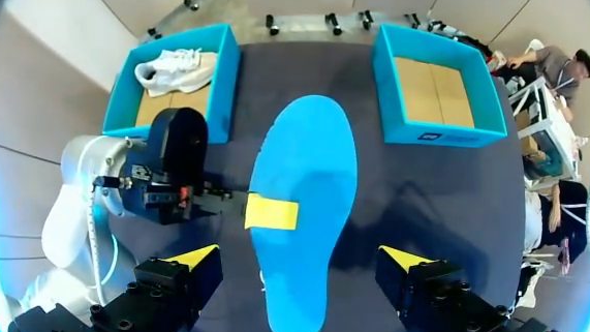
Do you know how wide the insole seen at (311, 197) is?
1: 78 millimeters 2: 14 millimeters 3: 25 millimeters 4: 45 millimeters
1
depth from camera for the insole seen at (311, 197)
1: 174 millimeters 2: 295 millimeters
1
